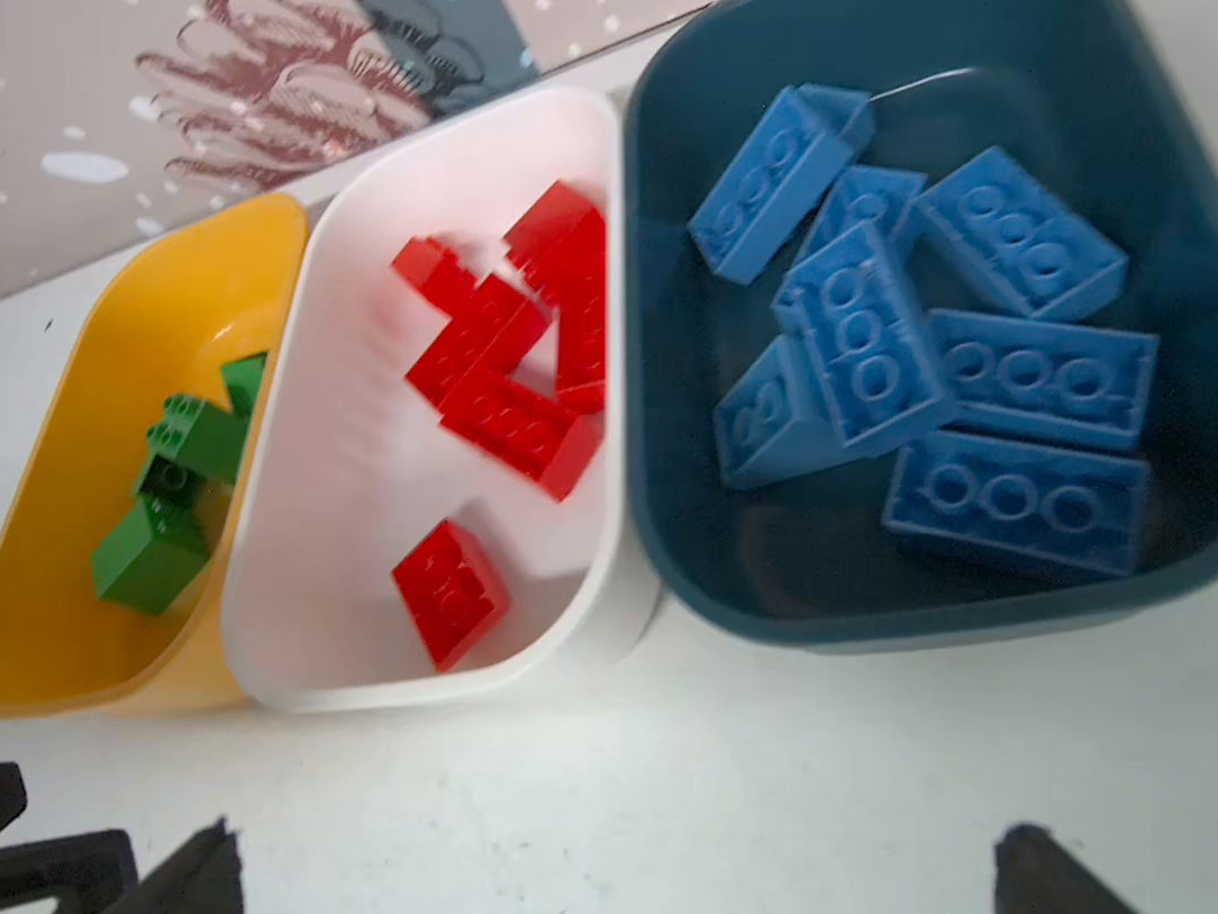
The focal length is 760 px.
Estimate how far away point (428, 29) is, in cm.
47.7
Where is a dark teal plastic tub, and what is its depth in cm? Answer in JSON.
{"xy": [971, 12], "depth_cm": 29.3}
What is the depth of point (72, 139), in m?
0.560
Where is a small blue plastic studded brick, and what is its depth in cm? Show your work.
Pixel: (814, 129)
Edges: (705, 261), (846, 90)
Size in pixels = sqrt((846 - 705)^2 + (261 - 90)^2) = 222 px
Physical size: about 8.7 cm
Distance = focal length * physical size / size in pixels = 760 * 8.7 / 222 = 29.8 cm
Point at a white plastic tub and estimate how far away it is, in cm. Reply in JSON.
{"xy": [356, 477], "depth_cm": 34.8}
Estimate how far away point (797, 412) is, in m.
0.243
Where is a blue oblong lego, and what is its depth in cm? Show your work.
Pixel: (1016, 505)
Edges: (1005, 568), (1024, 442)
Size in pixels = sqrt((1024 - 1005)^2 + (568 - 442)^2) = 127 px
Physical size: about 3.6 cm
Distance = focal length * physical size / size in pixels = 760 * 3.6 / 127 = 21.5 cm
